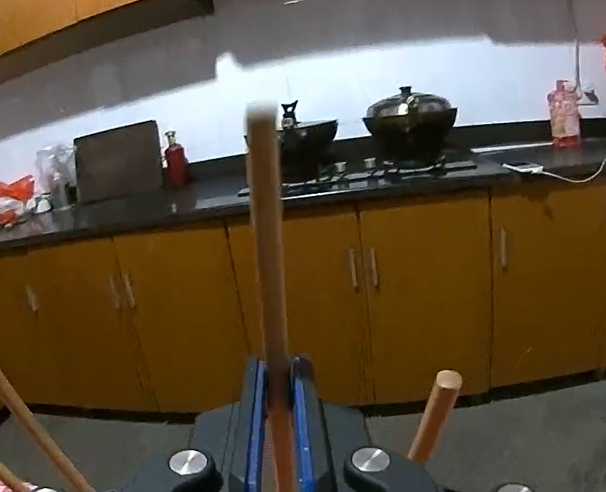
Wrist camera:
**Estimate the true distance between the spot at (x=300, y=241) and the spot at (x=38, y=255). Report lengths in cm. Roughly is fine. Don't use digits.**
Ninety-one centimetres.

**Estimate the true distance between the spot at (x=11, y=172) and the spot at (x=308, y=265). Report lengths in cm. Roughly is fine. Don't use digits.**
One hundred sixty-four centimetres.

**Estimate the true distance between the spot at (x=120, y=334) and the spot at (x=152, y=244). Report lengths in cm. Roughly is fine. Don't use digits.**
Thirty-six centimetres.

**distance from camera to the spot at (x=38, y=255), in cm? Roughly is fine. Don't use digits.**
One hundred forty-two centimetres.

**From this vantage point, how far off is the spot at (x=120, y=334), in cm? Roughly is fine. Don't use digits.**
One hundred forty-seven centimetres.

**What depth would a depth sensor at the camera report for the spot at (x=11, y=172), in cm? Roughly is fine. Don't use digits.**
One hundred ninety-seven centimetres.

